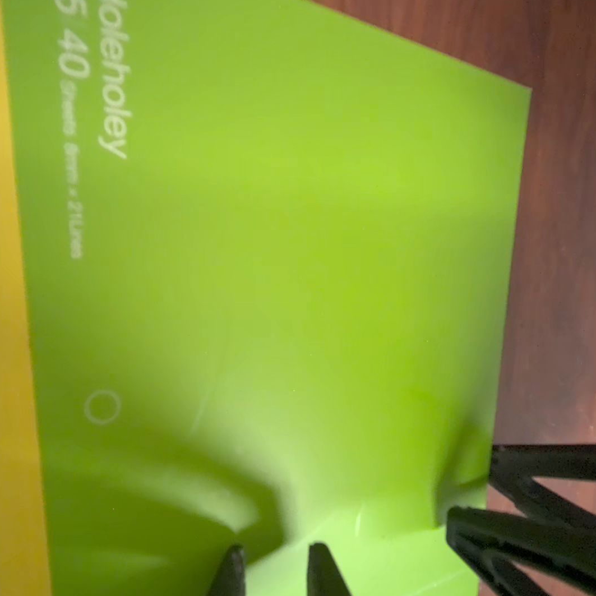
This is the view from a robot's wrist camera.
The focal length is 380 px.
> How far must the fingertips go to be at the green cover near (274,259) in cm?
6.9
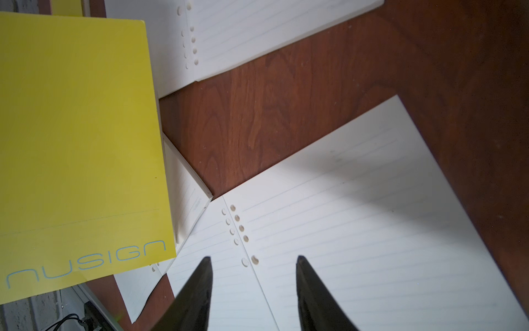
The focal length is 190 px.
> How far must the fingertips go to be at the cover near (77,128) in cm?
18.6
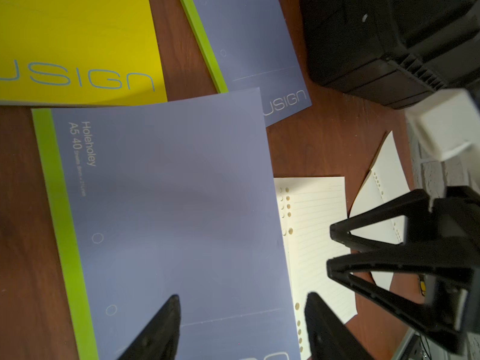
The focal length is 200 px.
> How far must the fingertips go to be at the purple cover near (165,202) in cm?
10.6
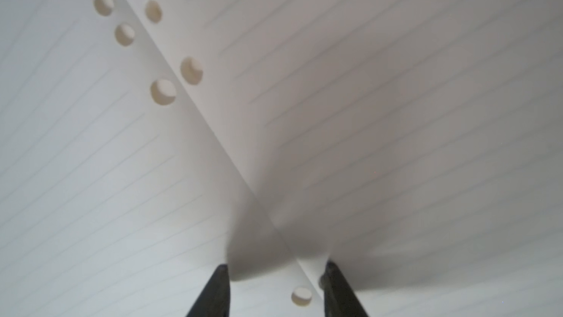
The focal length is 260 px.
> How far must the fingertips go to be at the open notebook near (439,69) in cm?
8.4
